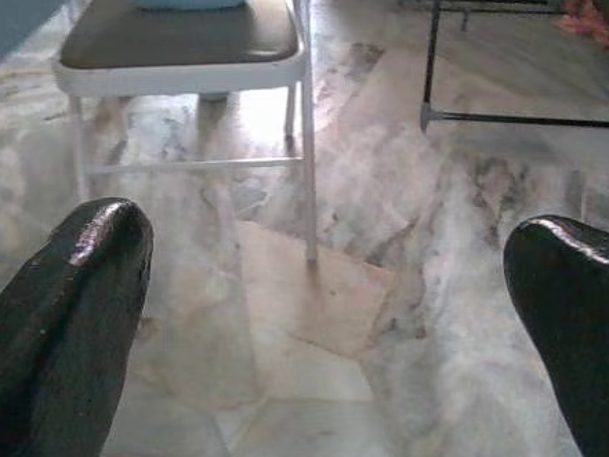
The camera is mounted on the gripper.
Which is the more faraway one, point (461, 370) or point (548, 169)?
Point (548, 169) is farther.

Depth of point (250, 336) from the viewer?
Close to 91.3 cm.

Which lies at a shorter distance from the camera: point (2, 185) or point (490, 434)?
Point (490, 434), by the look of it.

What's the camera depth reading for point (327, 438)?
It's roughly 81.2 cm from the lens.

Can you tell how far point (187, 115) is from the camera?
Point (187, 115) sits about 130.2 cm away.

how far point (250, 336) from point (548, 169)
My estimate is 75.8 cm.

